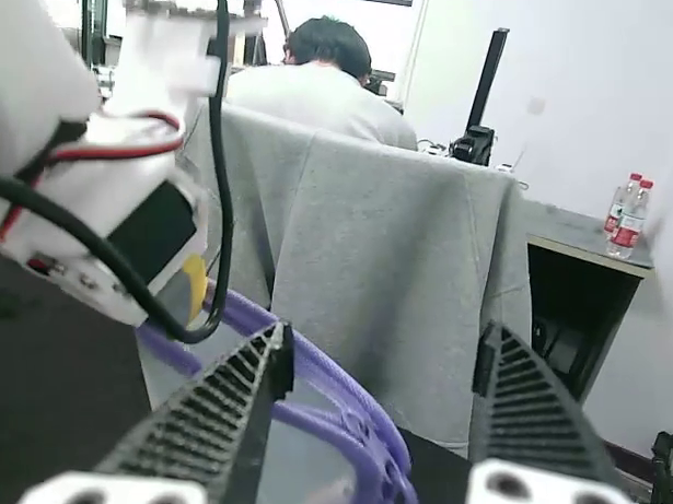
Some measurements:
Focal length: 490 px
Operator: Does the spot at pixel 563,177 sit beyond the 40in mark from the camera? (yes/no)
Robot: Yes
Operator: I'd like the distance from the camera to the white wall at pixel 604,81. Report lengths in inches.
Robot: It's 64.8in away.
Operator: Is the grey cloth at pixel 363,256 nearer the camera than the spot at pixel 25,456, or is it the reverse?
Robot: The spot at pixel 25,456 is nearer the lens.
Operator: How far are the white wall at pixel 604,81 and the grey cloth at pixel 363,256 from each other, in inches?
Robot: 57.3in
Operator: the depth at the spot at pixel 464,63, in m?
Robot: I'd estimate 1.908m.
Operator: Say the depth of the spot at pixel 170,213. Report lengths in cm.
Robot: Maybe 17.4cm.
